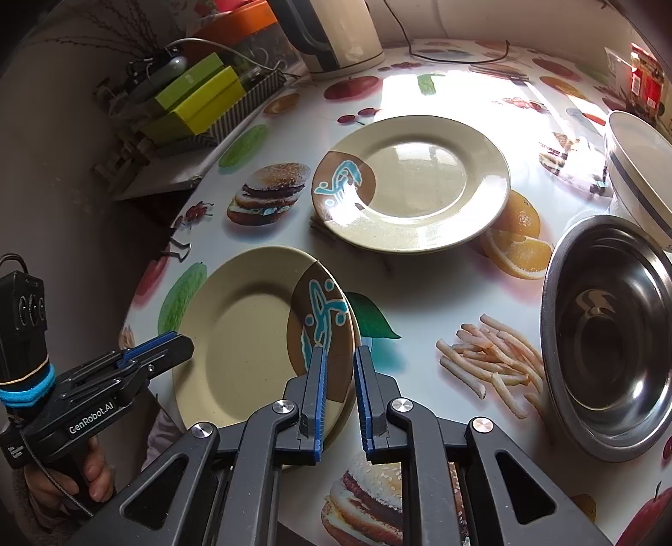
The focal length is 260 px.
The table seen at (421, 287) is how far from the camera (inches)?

That's 6.0 inches.

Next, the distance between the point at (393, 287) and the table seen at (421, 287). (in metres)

About 0.017 metres apart.

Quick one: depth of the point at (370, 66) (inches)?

Its depth is about 13.3 inches.

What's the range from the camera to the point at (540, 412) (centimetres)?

9.4 centimetres, roughly.

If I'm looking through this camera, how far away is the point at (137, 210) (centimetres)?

Close to 80.0 centimetres.

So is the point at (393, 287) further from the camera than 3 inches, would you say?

Yes.

